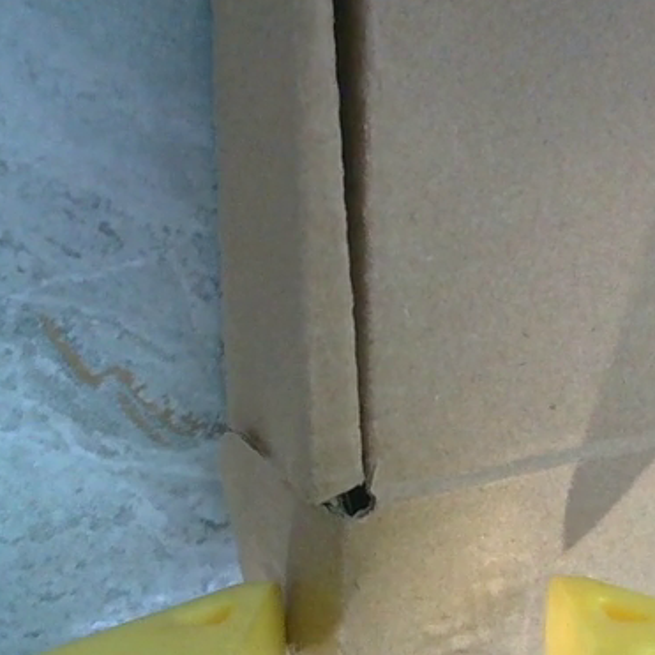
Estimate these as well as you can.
The end effector points straight at the box seen at (592,214) after shifting 1 inch to the right and 2 inches up.
